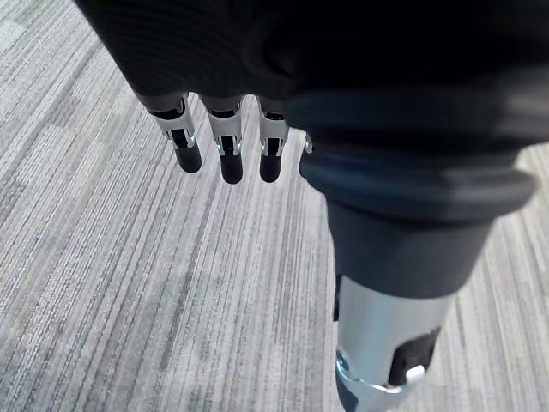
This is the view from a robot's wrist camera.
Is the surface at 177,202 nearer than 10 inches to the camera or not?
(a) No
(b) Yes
a
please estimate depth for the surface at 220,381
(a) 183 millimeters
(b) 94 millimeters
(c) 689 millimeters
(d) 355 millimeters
d
